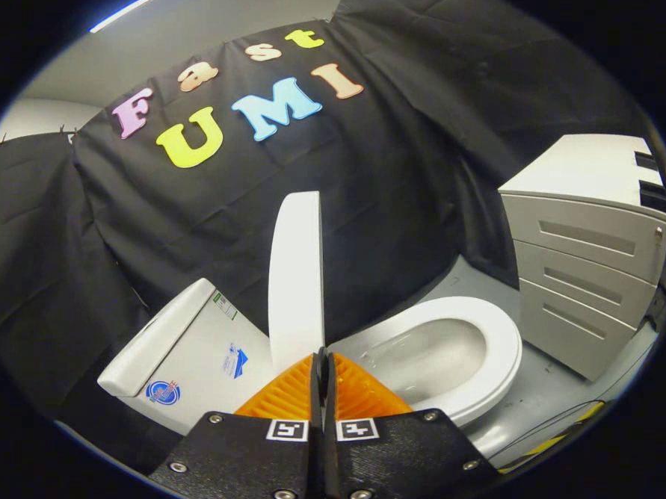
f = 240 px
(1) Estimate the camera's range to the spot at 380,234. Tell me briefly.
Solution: From where the picture was taken, the spot at 380,234 is about 102.2 centimeters away.
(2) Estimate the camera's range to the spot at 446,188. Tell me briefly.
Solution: From where the picture was taken, the spot at 446,188 is about 103.3 centimeters away.
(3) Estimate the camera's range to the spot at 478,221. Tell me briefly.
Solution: From where the picture was taken, the spot at 478,221 is about 98.6 centimeters away.
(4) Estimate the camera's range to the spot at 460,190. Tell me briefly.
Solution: From where the picture was taken, the spot at 460,190 is about 99.5 centimeters away.
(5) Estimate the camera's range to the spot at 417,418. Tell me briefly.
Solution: From where the picture was taken, the spot at 417,418 is about 6.2 centimeters away.
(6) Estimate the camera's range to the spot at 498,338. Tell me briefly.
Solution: From where the picture was taken, the spot at 498,338 is about 28.9 centimeters away.
